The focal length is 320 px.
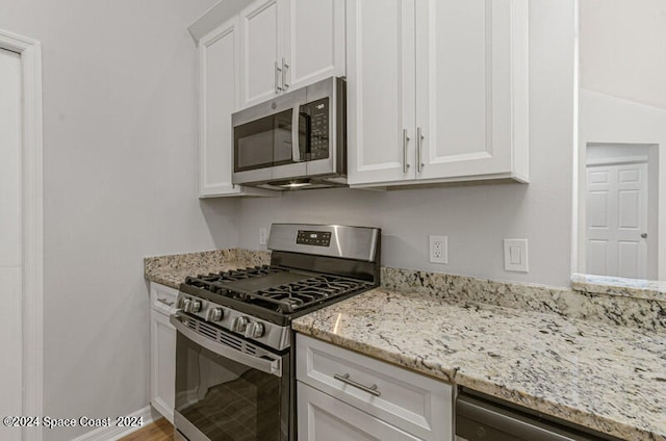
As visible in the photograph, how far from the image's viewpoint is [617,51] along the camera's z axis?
181cm

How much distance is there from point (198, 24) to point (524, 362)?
2560mm

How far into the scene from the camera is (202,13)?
91.6 inches

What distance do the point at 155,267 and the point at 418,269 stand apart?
1.65 meters

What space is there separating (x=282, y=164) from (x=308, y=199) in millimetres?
456

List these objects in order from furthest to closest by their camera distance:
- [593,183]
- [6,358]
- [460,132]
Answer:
1. [593,183]
2. [6,358]
3. [460,132]

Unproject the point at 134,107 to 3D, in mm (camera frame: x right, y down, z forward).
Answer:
(-1241, -707, 1997)

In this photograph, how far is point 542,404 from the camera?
0.66 meters

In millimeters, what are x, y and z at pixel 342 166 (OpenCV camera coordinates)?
(45, -242, 1441)

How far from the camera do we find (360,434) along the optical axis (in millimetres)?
983

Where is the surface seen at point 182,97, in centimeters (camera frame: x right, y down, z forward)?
(-105, -86, 222)

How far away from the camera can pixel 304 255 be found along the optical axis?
6.11 feet

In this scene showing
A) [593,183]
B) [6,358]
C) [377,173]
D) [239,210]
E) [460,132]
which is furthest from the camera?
[593,183]

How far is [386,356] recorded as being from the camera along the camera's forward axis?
887 mm

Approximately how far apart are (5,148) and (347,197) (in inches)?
67.8

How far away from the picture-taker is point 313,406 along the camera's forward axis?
110 centimetres

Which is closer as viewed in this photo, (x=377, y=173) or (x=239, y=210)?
(x=377, y=173)

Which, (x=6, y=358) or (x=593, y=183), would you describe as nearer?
(x=6, y=358)

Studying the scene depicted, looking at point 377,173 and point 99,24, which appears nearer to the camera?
point 377,173

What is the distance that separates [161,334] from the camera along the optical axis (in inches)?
76.0

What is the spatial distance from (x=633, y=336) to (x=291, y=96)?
5.25 feet

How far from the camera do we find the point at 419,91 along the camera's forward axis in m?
1.21

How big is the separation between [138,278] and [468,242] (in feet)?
6.42
